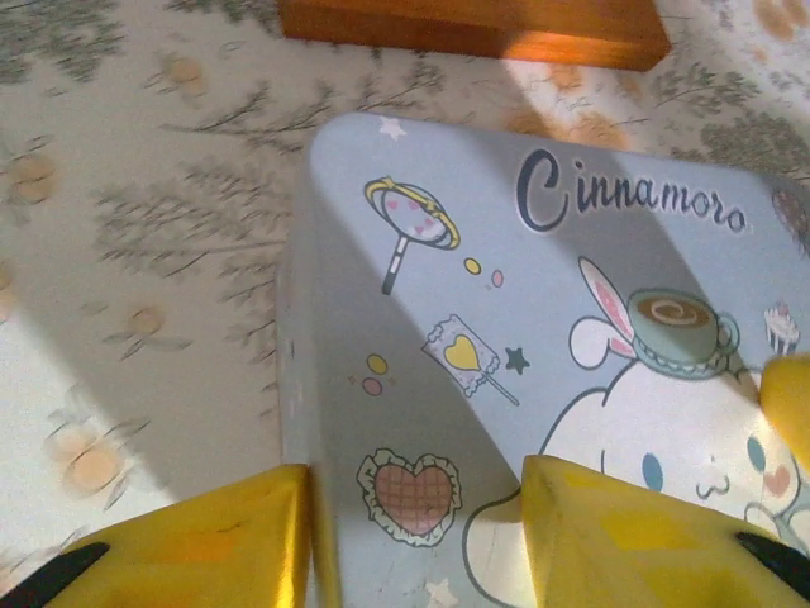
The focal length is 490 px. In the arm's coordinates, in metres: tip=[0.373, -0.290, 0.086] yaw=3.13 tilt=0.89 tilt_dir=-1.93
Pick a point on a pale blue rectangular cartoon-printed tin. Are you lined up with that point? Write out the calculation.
Pale blue rectangular cartoon-printed tin: pixel (506, 317)
Where the gripper would land if lowered straight down: (418, 485)
Error right in the picture: about 0.018 m
Error up in the picture: about 0.033 m
Picture right, in the arm's axes = (cos(yaw), sin(yaw)) = (cos(3.13), sin(3.13)) = (-1.000, 0.012)
Picture up, in the arm's axes = (-sin(yaw), cos(yaw)) = (-0.012, -1.000)
Move = error right * picture right + error up * picture up = 0.018 * (-1.000, 0.012) + 0.033 * (-0.012, -1.000) = (-0.018, -0.033) m
Goal = tip + move = (0.373, -0.290) + (-0.018, -0.033) = (0.355, -0.323) m
Length of the move = sqrt((-0.018)^2 + (-0.033)^2) = 0.038 m
Lined up (within 0.02 m)? 0.038 >= 0.02, so no
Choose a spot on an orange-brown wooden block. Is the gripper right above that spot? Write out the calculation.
Orange-brown wooden block: pixel (468, 25)
Where the gripper would land if lowered straight down: (418, 485)
Error right in the picture: about 0.046 m
Error up in the picture: about 0.191 m
Picture right, in the arm's axes = (cos(yaw), sin(yaw)) = (cos(3.13), sin(3.13)) = (-1.000, 0.012)
Picture up, in the arm's axes = (-sin(yaw), cos(yaw)) = (-0.012, -1.000)
Move = error right * picture right + error up * picture up = 0.046 * (-1.000, 0.012) + 0.191 * (-0.012, -1.000) = (-0.048, -0.190) m
Goal = tip + move = (0.373, -0.290) + (-0.048, -0.190) = (0.325, -0.480) m
Length of the move = sqrt((-0.048)^2 + (-0.190)^2) = 0.196 m
Lined up (within 0.02 m)? 0.196 >= 0.02, so no
